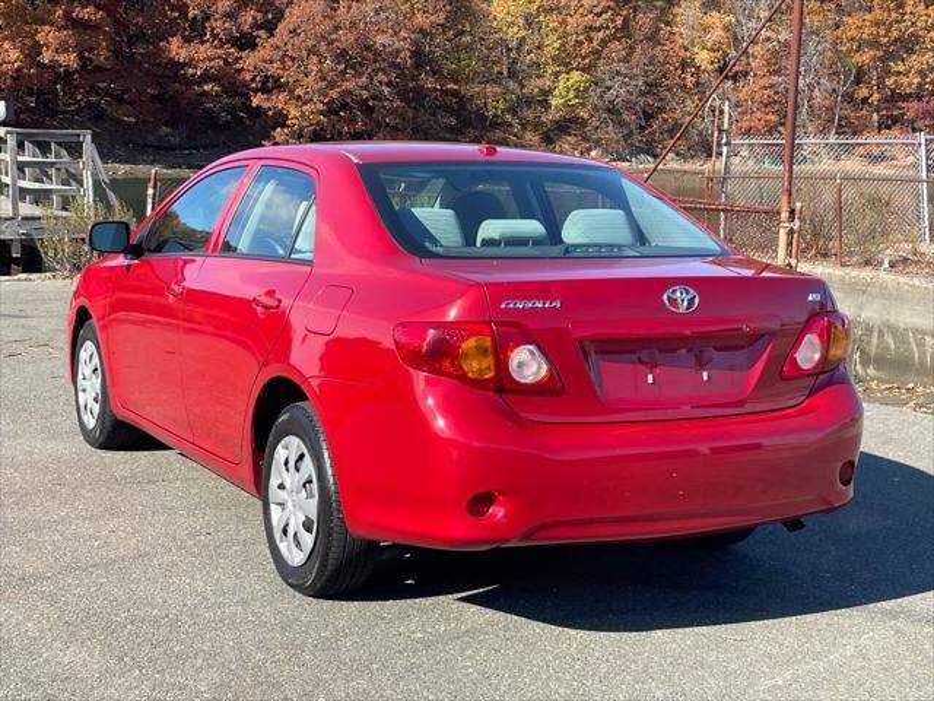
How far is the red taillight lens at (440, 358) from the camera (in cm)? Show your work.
Opposite edges: (396, 352), (496, 356)
Actual size: about 30.6 cm
Size in the image = sqrt((496 - 396)^2 + (356 - 352)^2) = 100 px
Focal length: about 1210 px
Distance from the camera = focal length * actual size / size in the image = 1210 * 30.6 / 100 = 370.3 cm
